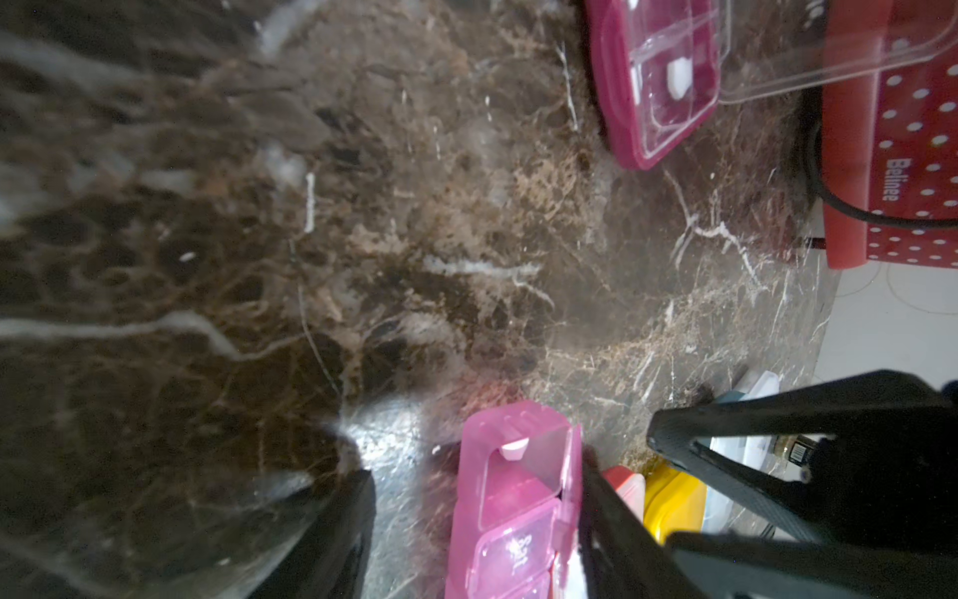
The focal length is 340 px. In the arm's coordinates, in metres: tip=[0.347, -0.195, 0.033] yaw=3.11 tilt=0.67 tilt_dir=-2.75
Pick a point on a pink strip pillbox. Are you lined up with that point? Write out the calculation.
Pink strip pillbox: at (513, 497)
Where the gripper would land if lowered vertically: (460, 474)
Error right in the picture ≈ 0.016 m
Error up in the picture ≈ -0.011 m
Picture right, in the arm's axes = (cos(yaw), sin(yaw)) = (cos(3.11), sin(3.11)) = (-1.000, 0.032)
Picture up, in the arm's axes = (-sin(yaw), cos(yaw)) = (-0.032, -1.000)
Move = error right × picture right + error up × picture up = 0.016 × (-1.000, 0.032) + (-0.011) × (-0.032, -1.000) = (-0.016, 0.012) m
New position = tip + move = (0.347, -0.195) + (-0.016, 0.012) = (0.331, -0.183) m
Distance to move = √((-0.016)² + 0.012²) = 0.02000 m
Lined up (within 0.02 m)? 0.02000 ≥ 0.02, so no
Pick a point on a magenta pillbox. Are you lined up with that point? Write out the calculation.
Magenta pillbox: at (659, 78)
Where the gripper would land if lowered vertically: (460, 474)
Error right in the picture ≈ 0.098 m
Error up in the picture ≈ 0.122 m
Picture right, in the arm's axes = (cos(yaw), sin(yaw)) = (cos(3.11), sin(3.11)) = (-1.000, 0.032)
Picture up, in the arm's axes = (-sin(yaw), cos(yaw)) = (-0.032, -1.000)
Move = error right × picture right + error up × picture up = 0.098 × (-1.000, 0.032) + 0.122 × (-0.032, -1.000) = (-0.102, -0.119) m
New position = tip + move = (0.347, -0.195) + (-0.102, -0.119) = (0.245, -0.314) m
Distance to move = √((-0.102)² + (-0.119)²) = 0.157 m
Lined up (within 0.02 m)? 0.157 ≥ 0.02, so no
